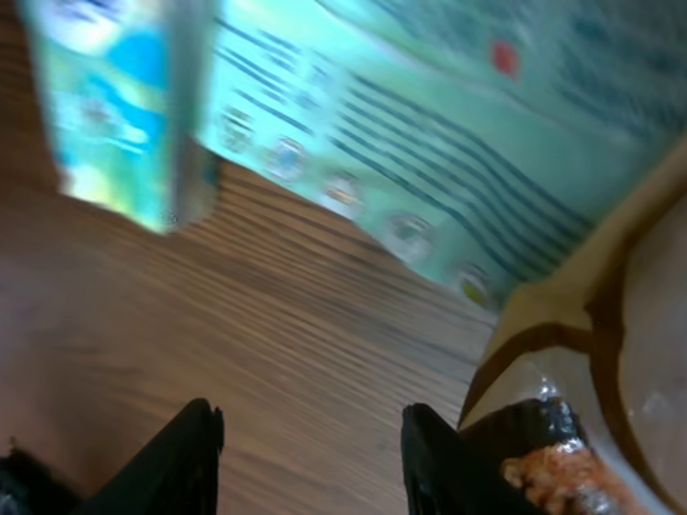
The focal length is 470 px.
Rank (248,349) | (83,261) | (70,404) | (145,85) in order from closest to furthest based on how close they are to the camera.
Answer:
(145,85), (248,349), (83,261), (70,404)

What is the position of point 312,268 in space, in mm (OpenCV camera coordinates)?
(-11, 4, 157)

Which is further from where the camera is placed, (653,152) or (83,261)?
(83,261)

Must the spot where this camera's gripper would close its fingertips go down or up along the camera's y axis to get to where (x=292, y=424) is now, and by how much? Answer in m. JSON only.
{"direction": "down", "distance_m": 0.036}

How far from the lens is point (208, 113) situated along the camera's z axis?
12.5cm

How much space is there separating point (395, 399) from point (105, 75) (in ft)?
0.446

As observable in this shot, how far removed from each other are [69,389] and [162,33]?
273 millimetres

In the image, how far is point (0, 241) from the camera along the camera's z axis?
0.267 m

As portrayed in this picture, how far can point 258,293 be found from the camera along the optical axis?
17.4cm

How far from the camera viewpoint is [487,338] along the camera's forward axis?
0.135 meters

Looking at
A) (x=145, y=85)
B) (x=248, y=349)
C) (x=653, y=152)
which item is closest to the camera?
(x=653, y=152)

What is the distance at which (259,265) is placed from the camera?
16.8 cm

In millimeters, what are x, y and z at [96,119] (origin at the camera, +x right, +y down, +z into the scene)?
(-75, -42, 136)

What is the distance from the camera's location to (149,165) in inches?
5.36

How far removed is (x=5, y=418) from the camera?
39.6 cm

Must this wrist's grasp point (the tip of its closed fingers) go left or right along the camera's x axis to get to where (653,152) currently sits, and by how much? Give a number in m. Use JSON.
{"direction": "right", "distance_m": 0.068}

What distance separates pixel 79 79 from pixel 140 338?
5.37 inches

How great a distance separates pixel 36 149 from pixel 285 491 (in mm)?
200

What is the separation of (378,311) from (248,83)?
0.079m

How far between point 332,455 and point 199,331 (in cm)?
7.7

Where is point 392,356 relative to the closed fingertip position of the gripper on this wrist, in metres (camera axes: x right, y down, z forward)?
(0.021, -0.002, 0.060)

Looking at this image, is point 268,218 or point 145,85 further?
point 268,218

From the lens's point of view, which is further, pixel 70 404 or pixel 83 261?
pixel 70 404

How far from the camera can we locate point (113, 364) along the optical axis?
0.253 meters

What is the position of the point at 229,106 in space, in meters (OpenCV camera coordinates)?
(-0.030, -0.040, 0.121)

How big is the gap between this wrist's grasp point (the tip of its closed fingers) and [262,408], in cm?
11.5

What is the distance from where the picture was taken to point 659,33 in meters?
0.091
